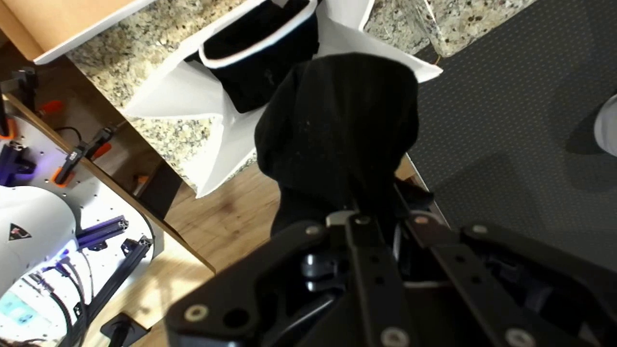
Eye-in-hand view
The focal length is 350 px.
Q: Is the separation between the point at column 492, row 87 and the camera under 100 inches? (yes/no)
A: Yes
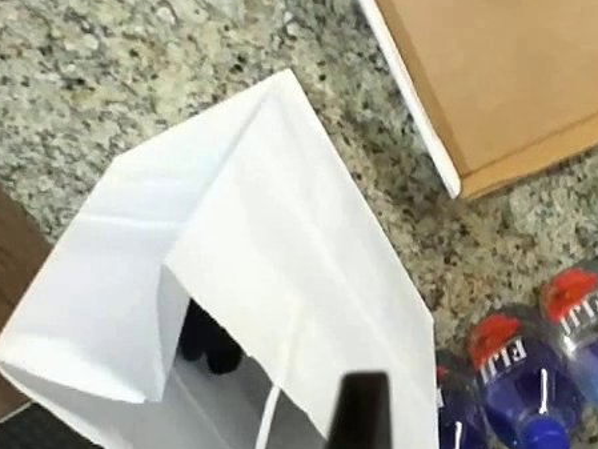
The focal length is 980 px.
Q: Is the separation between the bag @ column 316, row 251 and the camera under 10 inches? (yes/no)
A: No
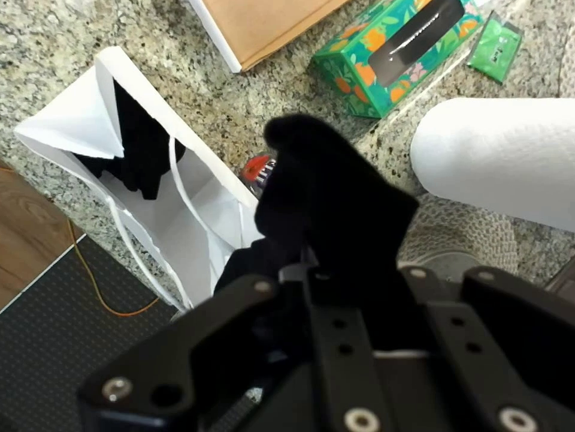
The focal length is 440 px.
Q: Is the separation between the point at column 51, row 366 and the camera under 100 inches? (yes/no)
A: Yes
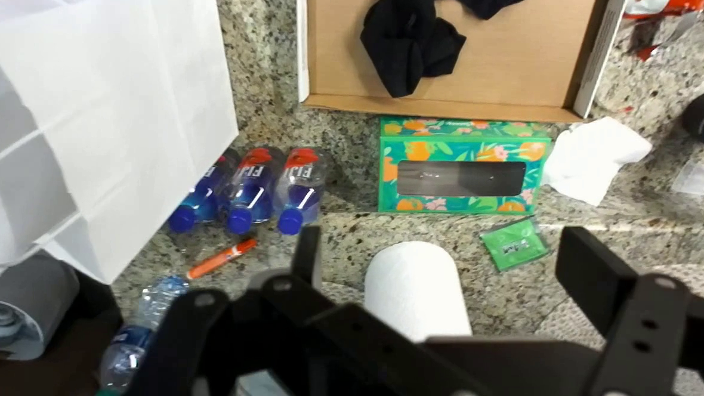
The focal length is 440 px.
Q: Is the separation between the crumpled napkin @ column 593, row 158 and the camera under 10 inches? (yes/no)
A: No
